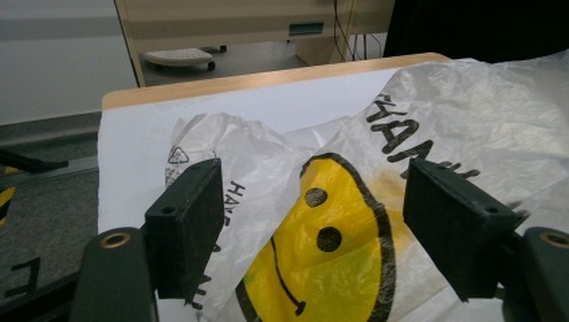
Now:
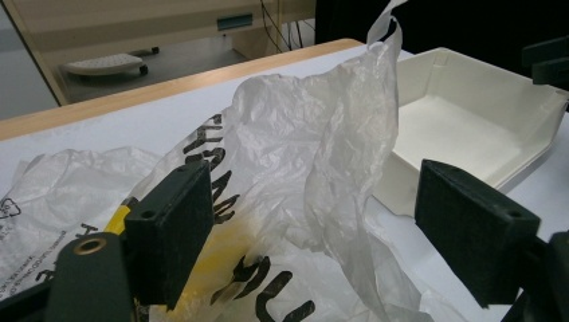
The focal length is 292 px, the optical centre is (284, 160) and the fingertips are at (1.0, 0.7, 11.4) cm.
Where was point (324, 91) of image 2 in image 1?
[526, 77]
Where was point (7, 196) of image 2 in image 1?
[177, 145]
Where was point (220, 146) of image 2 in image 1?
[412, 119]
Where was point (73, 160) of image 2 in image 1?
[230, 122]
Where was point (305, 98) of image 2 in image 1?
[505, 82]
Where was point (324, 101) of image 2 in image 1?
[528, 86]
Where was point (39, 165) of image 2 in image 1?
[202, 122]
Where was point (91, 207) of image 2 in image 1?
[239, 167]
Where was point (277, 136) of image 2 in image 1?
[477, 113]
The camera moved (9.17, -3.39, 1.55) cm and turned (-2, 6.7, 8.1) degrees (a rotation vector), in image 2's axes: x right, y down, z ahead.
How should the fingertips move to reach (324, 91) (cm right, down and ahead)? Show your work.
Match in image 1: (526, 77)
Lens distortion: small
Without the rotation = (526, 77) rotated by (2, -6.7, -8.1) degrees = (462, 44)
Disparity in x = 462 - 324 = 138 px
Pixels from centre = 462 - 284 = 178 px
Depth = (focal length · move right - pixels from centre · move ahead) / disparity = (292 · 9.17 - 178 · 1.55) / 138 = (2677.64 - 275.9) / 138 = 2401.74 / 138 = 17.4 cm
Right of the camera = (x - centre x) · depth / focal length = (324 - 284) · 17.4 / 292 = 2.4 cm
Down from the camera = (y - centre y) · depth / focal length = (91 - 160) · 17.4 / 292 = -4.1 cm
From the fingertips = (right, down, depth) - fingertips = (2.4, -4.1, 17.4) - (1.0, 0.7, 11.4) = (1.4, -4.8, 6.0) cm
If I closed now, would that point be between the fingertips? no
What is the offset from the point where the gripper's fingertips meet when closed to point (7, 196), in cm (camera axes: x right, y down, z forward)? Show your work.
Match in image 1: (177, 145)
Lens distortion: small
Without the rotation = (177, 145) rotated by (2, -6.7, -8.1) degrees = (134, 152)
Disparity in x = 134 - 7 = 127 px
Pixels from centre = 134 - 284 = -150 px
Depth = (focal length · move right - pixels from centre · move ahead) / disparity = (292 · 9.17 - (-150) · 1.55) / 127 = (2677.64 - (-232.5)) / 127 = 2910.14 / 127 = 22.9 cm
Right of the camera ≈ -22.0 cm
Down from the camera ≈ 2.8 cm
From the fingertips = (right, down, depth) - fingertips = (-22.0, 2.8, 22.9) - (1.0, 0.7, 11.4) = (-23.0, 2.1, 11.5) cm
If I closed now, would that point be between the fingertips? no
